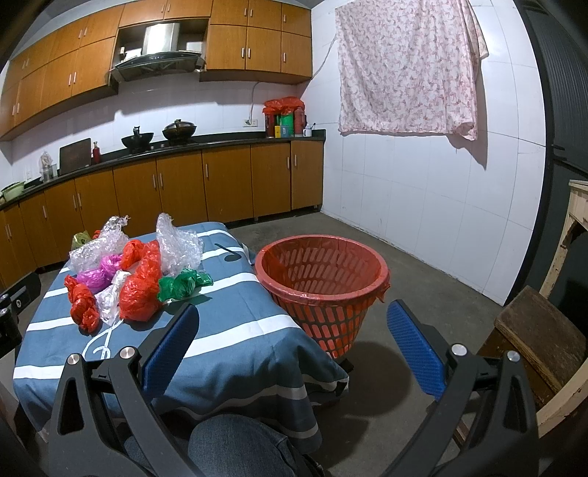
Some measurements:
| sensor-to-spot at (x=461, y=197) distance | 1.03 m |
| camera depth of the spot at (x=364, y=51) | 1.26 m |
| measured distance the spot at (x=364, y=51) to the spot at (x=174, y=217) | 2.04 m |
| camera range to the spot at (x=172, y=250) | 0.38 m |
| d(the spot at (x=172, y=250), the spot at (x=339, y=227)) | 1.72 m |
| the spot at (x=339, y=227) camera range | 1.98 m |
